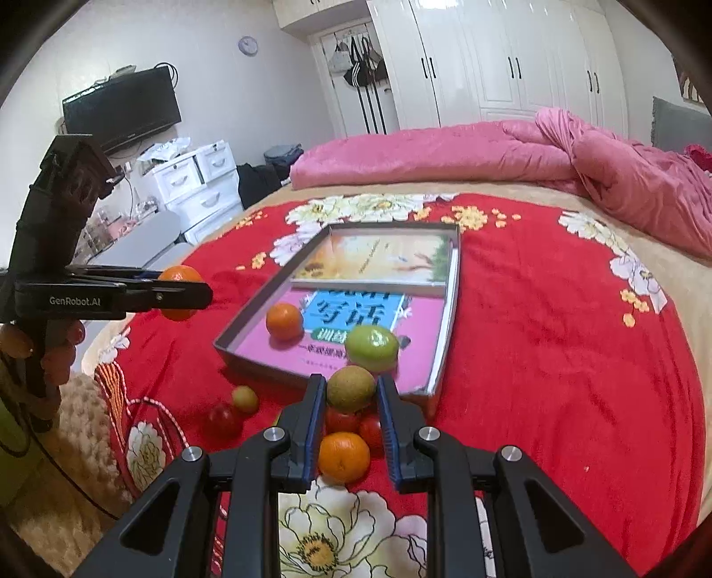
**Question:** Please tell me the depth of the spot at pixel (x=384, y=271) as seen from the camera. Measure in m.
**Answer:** Maybe 0.343 meters.

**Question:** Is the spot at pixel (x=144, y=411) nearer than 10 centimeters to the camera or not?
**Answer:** No.

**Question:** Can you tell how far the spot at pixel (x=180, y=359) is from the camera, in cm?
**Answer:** Roughly 30.1 centimeters.

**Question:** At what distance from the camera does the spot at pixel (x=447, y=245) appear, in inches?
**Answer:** 14.7 inches from the camera.

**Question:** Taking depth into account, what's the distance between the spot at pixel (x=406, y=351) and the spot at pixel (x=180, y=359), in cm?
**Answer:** 28.0 centimeters or so.

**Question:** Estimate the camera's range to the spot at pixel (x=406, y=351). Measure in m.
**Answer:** Estimated at 0.249 meters.

